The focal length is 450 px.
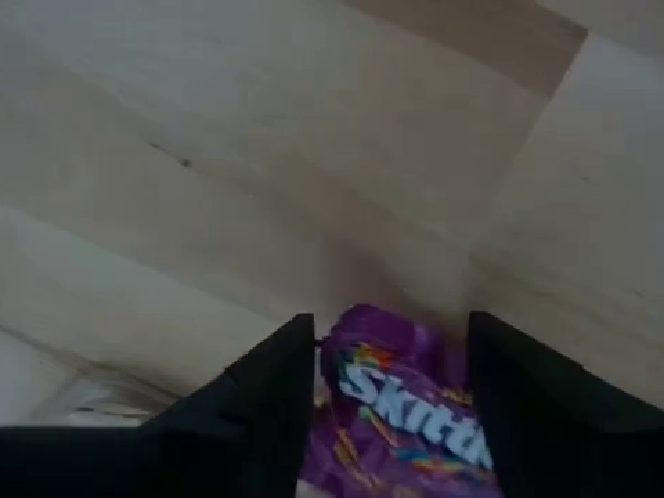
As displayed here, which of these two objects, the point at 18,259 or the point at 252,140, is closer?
the point at 252,140

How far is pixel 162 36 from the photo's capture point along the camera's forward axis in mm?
98

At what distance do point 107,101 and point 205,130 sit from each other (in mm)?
25

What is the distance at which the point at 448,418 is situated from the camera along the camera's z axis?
0.103 metres

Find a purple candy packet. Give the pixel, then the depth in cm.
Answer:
(399,401), 10.3 cm

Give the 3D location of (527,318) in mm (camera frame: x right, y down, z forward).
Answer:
(48, 17, 111)

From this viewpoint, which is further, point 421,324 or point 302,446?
point 421,324

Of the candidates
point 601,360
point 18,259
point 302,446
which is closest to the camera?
point 302,446

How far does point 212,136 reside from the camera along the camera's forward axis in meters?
0.105

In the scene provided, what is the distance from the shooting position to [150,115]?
0.106 metres

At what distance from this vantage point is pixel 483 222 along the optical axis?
0.102 meters

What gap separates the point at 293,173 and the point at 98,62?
51 millimetres

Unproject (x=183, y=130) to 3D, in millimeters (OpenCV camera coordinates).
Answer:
(-35, -28, 106)

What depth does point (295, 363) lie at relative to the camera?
0.261 feet

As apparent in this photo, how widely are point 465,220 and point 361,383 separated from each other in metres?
0.044

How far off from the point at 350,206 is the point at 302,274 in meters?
0.023

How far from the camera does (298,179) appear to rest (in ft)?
0.348

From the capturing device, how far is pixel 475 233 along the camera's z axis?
0.104 metres
